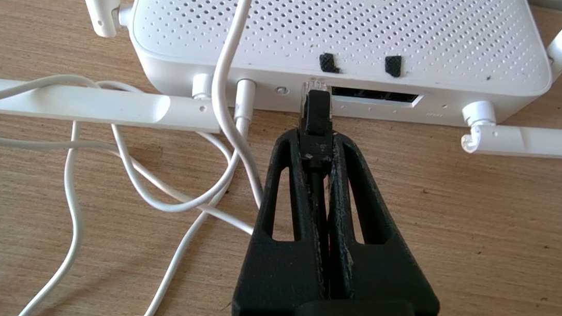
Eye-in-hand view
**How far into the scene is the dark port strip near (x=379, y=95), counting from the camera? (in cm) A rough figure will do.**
16

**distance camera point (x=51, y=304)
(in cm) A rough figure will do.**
13

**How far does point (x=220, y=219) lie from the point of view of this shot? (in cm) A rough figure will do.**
15

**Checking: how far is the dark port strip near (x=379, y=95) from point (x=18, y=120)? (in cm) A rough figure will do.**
17

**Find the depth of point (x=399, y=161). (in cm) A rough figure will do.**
17

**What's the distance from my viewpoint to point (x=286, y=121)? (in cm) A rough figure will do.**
17

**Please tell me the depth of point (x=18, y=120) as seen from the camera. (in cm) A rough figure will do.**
16

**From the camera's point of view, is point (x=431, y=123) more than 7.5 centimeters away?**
yep

